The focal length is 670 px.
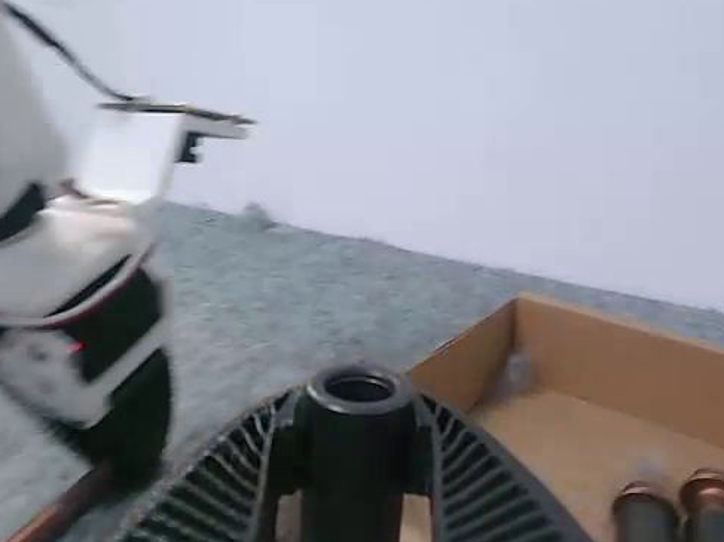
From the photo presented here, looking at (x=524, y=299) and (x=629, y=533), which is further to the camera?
(x=524, y=299)

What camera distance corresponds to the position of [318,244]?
504mm

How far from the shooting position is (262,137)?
0.54 meters

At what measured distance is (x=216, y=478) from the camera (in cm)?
9.6

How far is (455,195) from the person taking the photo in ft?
1.53

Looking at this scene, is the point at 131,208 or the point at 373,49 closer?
the point at 131,208

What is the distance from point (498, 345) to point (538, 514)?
20.8cm

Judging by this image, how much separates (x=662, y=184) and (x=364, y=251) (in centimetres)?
20.6

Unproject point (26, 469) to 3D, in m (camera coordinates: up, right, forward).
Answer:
(-0.073, -0.123, 0.255)

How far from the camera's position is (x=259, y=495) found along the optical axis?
9.4cm

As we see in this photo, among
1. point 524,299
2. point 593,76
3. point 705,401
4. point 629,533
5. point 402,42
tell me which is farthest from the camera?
point 402,42

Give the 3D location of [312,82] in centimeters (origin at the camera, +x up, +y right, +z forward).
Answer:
(14.0, -3.6, 49.8)

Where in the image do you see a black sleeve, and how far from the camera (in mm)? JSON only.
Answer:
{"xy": [354, 505], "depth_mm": 116}

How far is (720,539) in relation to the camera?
194mm

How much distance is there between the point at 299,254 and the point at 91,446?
267 millimetres

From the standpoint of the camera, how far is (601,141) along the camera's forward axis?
400 mm

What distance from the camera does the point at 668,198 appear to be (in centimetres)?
39.0

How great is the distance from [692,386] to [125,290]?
21.2 cm
